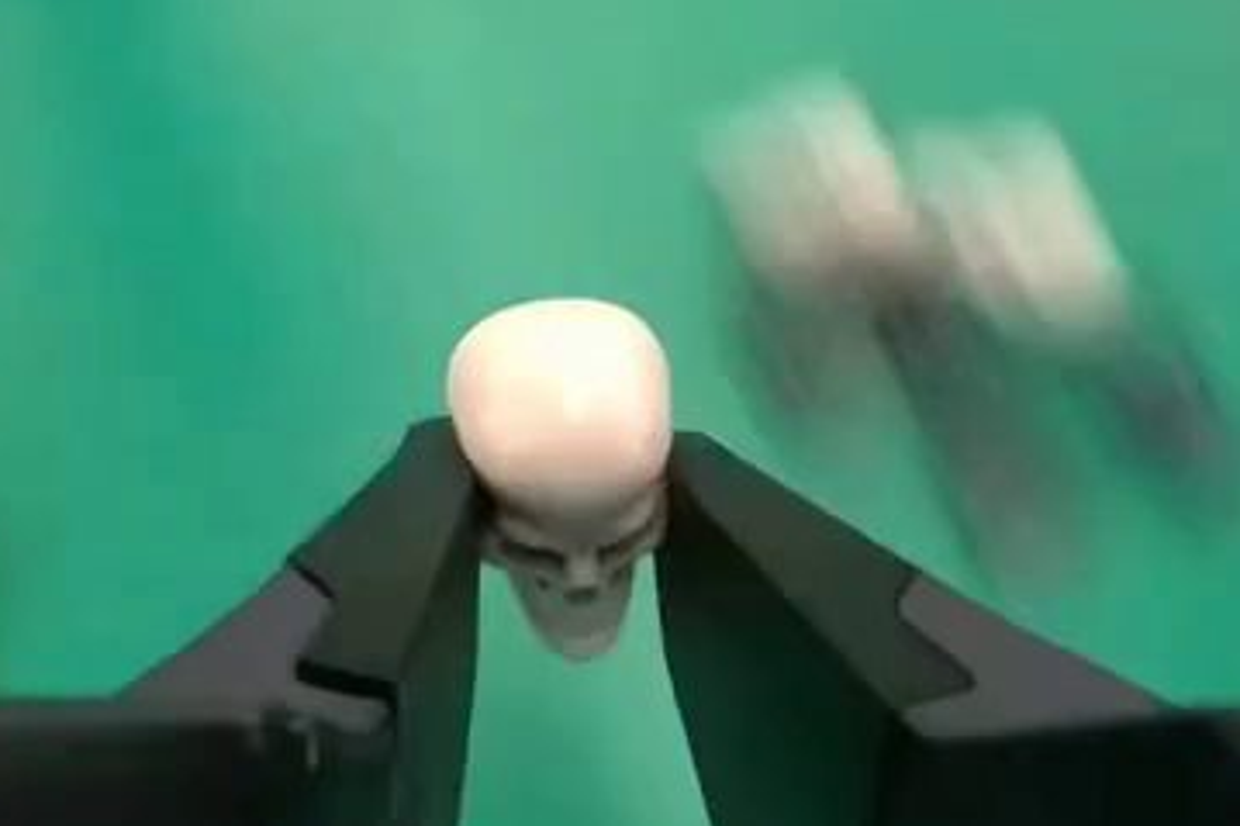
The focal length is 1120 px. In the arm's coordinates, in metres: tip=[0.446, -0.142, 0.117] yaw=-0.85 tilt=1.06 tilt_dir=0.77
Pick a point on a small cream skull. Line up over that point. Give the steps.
Small cream skull: pixel (561, 437)
Where the gripper would land: (576, 475)
Error right in the picture ≈ -0.002 m
Error up in the picture ≈ -0.006 m (measured in the arm's xy plane; from this camera angle, the point appears above the landing spot)
Picture right, in the arm's axes = (cos(yaw), sin(yaw)) = (cos(-0.85), sin(-0.85)) = (0.660, -0.751)
Picture up, in the arm's axes = (-sin(yaw), cos(yaw)) = (0.751, 0.660)
Move = error right × picture right + error up × picture up = -0.002 × (0.660, -0.751) + (-0.006) × (0.751, 0.660) = (-0.006, -0.002) m
Goal = tip + move = (0.446, -0.142) + (-0.006, -0.002) = (0.440, -0.144) m
Length of the move = √((-0.006)² + (-0.002)²) = 0.006 m
Already lined up (within 0.02 m)? 0.006 < 0.02, so yes
